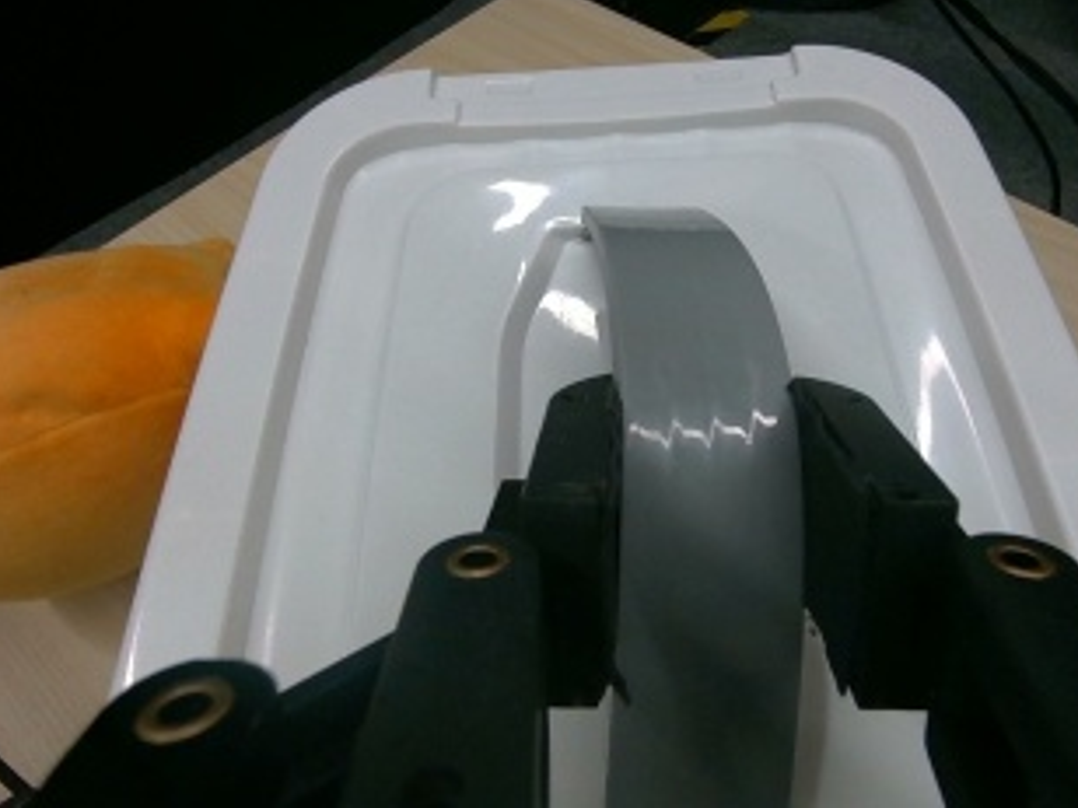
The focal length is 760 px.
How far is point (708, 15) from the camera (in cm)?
157.2
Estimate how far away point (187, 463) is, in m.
0.171
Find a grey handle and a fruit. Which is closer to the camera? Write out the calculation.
Grey handle: pixel (705, 494), depth ~ 9.2 cm
Fruit: pixel (36, 424), depth ~ 21.1 cm
Depths: 9.2 < 21.1
Closer: grey handle
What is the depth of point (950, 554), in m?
0.073
